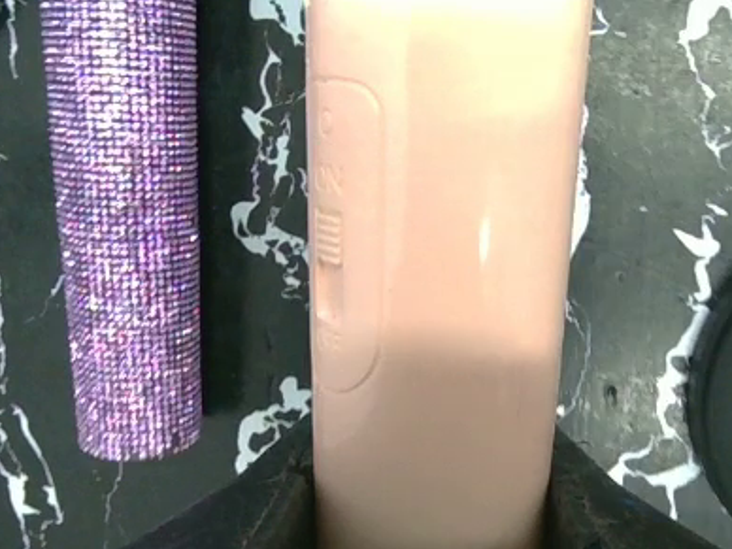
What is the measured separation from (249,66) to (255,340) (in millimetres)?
84

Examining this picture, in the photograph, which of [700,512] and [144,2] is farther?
[700,512]

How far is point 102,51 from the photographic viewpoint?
0.716 feet

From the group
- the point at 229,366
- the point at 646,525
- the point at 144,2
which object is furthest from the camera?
the point at 229,366

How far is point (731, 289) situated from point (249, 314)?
0.481ft

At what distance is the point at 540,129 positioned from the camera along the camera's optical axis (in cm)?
9.5

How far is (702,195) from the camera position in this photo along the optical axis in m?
0.23

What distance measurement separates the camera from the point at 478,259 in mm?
96

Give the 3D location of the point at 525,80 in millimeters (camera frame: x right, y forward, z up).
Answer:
(18, 93, 22)

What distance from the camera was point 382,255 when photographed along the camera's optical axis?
98 millimetres

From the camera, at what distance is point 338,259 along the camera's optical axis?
10.2cm

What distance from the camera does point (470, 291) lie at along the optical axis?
0.10 meters

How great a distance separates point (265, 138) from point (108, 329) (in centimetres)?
7.2

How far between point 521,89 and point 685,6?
15.5 centimetres

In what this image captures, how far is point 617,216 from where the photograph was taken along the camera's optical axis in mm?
233

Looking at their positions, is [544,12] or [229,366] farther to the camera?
[229,366]

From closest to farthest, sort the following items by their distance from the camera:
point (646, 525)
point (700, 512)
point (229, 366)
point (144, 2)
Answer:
1. point (646, 525)
2. point (144, 2)
3. point (700, 512)
4. point (229, 366)

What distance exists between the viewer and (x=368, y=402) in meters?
0.10

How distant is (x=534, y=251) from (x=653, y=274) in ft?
0.49

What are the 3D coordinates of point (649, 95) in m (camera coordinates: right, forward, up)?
(0.080, 0.227, 0.050)

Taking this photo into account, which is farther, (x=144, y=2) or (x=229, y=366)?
(x=229, y=366)

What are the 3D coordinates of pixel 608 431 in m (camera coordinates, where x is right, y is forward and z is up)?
(0.075, 0.243, -0.048)

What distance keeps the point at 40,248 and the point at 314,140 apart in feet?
0.65
